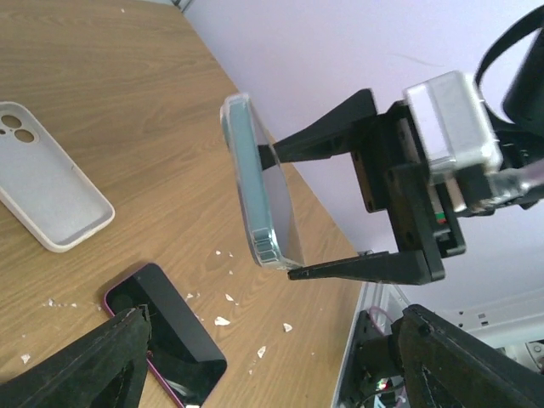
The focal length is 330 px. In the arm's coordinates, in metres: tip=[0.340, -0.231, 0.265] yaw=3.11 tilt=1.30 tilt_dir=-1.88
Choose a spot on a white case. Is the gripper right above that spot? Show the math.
White case: at (46, 190)
Where the gripper would land: below the picture
Offset right in the picture ≈ -0.064 m
Offset up in the picture ≈ 0.188 m
Picture right, in the arm's axes = (cos(yaw), sin(yaw)) = (cos(3.11), sin(3.11)) = (-1.000, 0.032)
Picture up, in the arm's axes = (-sin(yaw), cos(yaw)) = (-0.032, -1.000)
Move = offset right · picture right + offset up · picture up = -0.064 · (-1.000, 0.032) + 0.188 · (-0.032, -1.000) = (0.058, -0.190) m
Target = tip + move = (0.340, -0.231) + (0.058, -0.190) = (0.398, -0.421) m
Distance to move = √(0.058² + (-0.190)²) = 0.199 m
Lined up (within 0.02 m)? 0.199 ≥ 0.02, so no
